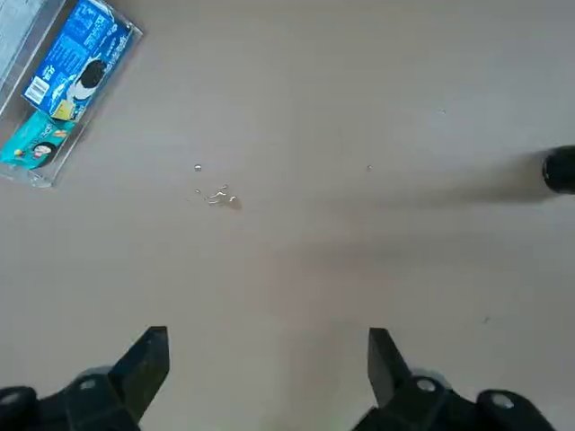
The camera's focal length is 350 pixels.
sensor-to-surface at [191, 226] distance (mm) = 625
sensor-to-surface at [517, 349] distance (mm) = 674
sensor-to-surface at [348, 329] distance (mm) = 661
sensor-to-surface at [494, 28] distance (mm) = 582
